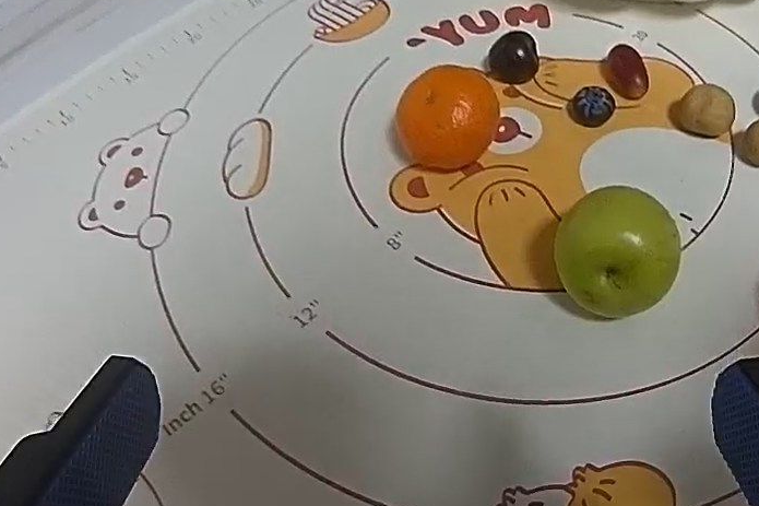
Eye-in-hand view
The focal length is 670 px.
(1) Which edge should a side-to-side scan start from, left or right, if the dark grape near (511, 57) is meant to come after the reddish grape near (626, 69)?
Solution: right
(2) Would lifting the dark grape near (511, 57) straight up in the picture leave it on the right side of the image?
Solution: yes
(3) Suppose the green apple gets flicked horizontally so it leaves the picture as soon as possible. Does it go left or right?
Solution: right
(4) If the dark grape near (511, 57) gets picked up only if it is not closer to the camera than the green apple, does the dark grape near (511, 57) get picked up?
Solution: yes
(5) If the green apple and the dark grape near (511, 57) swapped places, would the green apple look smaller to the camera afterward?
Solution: yes
